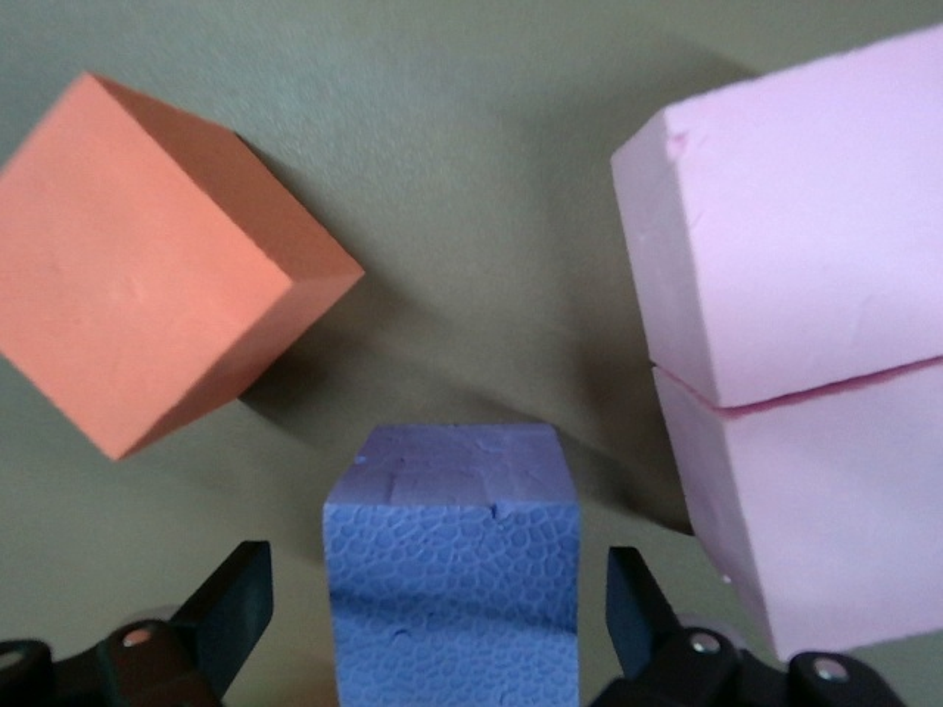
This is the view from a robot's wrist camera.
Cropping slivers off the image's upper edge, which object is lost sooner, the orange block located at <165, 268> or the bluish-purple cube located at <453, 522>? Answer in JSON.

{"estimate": "the orange block"}

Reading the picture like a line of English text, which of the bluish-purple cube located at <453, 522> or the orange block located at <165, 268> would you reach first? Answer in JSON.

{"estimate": "the orange block"}

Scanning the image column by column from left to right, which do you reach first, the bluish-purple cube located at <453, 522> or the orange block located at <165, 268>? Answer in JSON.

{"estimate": "the orange block"}

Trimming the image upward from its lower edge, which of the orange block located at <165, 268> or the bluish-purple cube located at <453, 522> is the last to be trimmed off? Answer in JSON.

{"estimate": "the orange block"}

